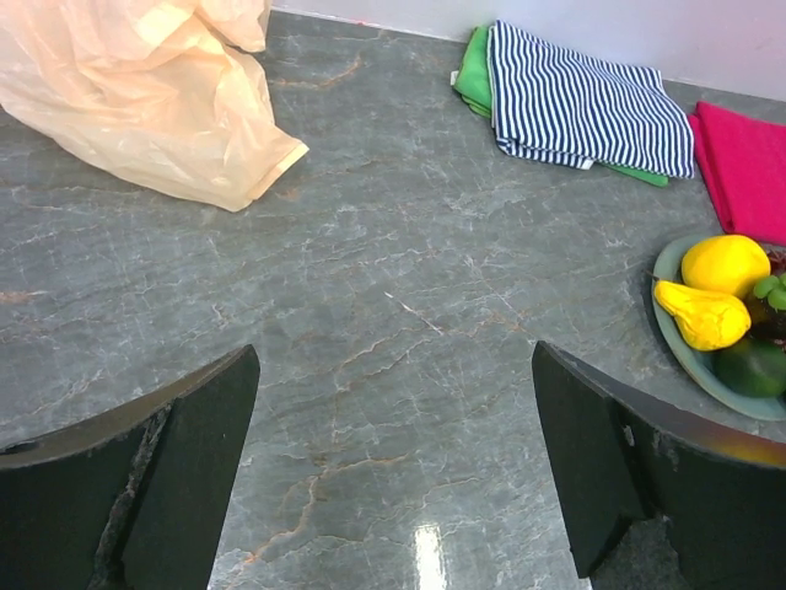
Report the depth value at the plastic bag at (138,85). 15.4 inches
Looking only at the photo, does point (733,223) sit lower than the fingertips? No
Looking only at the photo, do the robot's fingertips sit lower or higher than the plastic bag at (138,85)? Lower
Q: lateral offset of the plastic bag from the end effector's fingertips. Left by 8.4 inches
